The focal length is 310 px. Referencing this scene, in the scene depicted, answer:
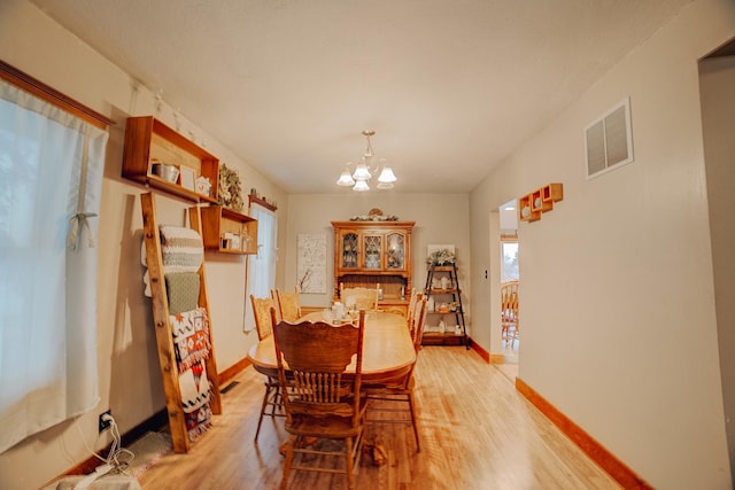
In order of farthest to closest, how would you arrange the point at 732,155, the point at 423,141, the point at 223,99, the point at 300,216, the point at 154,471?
the point at 300,216
the point at 423,141
the point at 223,99
the point at 154,471
the point at 732,155

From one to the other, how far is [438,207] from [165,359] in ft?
14.0

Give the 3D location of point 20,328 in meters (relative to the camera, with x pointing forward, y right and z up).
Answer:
(1.38, -1.57, -0.38)

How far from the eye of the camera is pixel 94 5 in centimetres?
147

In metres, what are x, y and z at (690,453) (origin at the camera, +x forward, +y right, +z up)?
(1.38, 1.46, -0.94)

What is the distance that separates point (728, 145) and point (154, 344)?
349 centimetres

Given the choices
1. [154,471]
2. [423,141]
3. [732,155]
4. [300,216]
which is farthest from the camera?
[300,216]

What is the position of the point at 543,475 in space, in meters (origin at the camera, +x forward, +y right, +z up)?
(1.80, 1.04, -1.36)

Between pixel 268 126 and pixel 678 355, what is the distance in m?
3.12

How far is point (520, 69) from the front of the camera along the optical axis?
1904mm

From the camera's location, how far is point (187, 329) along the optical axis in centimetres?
223

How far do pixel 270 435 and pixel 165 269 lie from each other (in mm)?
1404

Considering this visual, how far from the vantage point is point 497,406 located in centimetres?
271

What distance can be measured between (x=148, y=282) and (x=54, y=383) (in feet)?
2.34

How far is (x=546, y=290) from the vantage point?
2.62m

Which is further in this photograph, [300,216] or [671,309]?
[300,216]

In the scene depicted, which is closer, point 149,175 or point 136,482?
point 136,482

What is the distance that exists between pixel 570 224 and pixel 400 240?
280 cm

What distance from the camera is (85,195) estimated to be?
65.9 inches

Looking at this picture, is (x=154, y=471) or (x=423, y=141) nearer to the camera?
(x=154, y=471)

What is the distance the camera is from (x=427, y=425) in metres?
2.36

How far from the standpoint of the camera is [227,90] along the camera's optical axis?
2168 mm

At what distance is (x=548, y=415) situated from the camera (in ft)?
8.22
